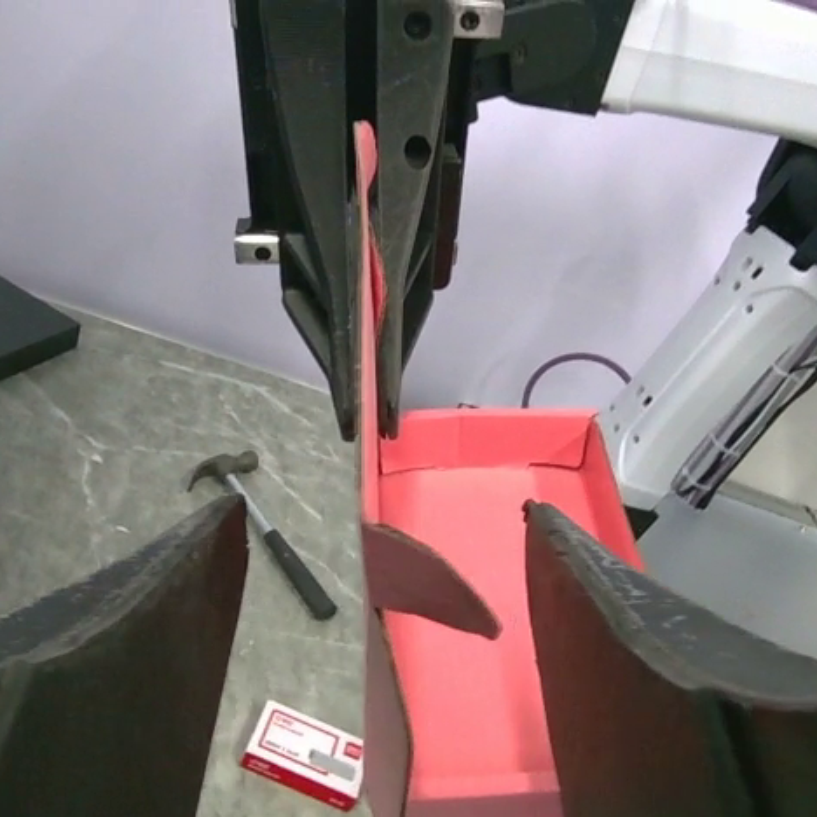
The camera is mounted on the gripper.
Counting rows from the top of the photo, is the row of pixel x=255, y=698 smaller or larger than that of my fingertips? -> The row number is larger for pixel x=255, y=698.
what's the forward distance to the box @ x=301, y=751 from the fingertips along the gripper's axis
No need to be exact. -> Something like 45 millimetres.
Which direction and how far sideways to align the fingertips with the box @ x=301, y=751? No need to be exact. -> Should be 60 millimetres to the left.
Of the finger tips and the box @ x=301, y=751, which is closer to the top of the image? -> The finger tips are nearer the top of the image than the box @ x=301, y=751.
